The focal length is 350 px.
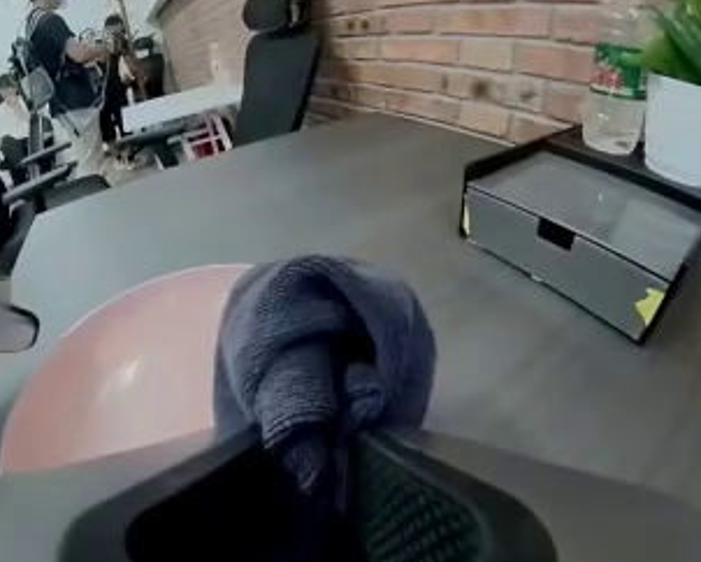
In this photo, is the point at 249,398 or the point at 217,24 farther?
the point at 217,24

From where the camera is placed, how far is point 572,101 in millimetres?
459

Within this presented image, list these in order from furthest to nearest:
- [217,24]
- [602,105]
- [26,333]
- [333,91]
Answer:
1. [217,24]
2. [333,91]
3. [602,105]
4. [26,333]

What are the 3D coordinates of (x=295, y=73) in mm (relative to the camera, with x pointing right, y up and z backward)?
(-134, 540, -805)

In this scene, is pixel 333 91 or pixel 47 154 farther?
pixel 47 154

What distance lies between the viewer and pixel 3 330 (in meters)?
0.170

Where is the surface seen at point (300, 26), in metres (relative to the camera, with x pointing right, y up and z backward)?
(-0.120, 0.671, -0.776)

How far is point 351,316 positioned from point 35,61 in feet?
7.395

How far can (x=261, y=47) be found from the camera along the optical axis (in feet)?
3.195

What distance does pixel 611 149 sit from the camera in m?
0.345

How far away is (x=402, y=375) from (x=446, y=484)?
40 millimetres

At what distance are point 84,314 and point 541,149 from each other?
542 millimetres

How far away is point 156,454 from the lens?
74mm

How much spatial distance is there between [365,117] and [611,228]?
0.675 m

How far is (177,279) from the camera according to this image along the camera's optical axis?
0.281 m

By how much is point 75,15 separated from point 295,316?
433.9 cm

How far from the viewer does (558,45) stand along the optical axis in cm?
42.9

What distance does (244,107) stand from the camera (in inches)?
42.71

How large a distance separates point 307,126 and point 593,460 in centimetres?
122.5

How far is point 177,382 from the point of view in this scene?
236mm

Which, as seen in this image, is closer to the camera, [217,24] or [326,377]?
[326,377]

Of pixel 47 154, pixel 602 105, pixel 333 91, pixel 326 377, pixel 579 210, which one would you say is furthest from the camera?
pixel 47 154

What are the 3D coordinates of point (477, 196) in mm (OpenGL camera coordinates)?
(123, 80, -324)
